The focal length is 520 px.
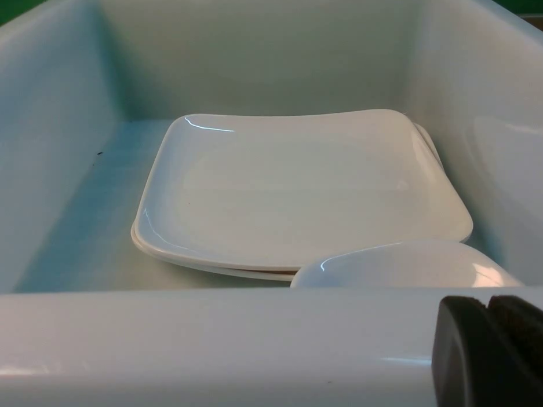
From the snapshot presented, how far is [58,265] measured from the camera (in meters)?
0.397

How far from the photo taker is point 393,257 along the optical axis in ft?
1.052

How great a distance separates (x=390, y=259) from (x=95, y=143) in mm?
343

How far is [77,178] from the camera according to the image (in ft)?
1.604

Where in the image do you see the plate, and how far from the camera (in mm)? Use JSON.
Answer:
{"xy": [297, 191], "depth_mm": 448}

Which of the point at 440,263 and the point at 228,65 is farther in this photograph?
the point at 228,65

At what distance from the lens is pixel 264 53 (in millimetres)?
551

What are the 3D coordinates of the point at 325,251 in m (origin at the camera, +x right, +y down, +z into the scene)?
(0.040, 0.035, 0.379)

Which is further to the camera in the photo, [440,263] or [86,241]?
[86,241]

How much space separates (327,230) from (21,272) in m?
0.229

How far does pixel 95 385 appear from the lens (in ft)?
0.415

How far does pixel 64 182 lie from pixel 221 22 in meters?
0.222

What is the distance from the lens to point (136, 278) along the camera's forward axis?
1.244 ft

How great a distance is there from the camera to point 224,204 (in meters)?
0.428

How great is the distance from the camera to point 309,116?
56.0 centimetres

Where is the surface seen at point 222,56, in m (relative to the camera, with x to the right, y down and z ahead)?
(-0.051, -0.155, 0.552)

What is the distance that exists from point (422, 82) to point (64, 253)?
0.381 metres

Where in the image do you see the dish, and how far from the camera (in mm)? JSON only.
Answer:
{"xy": [407, 266], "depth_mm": 319}
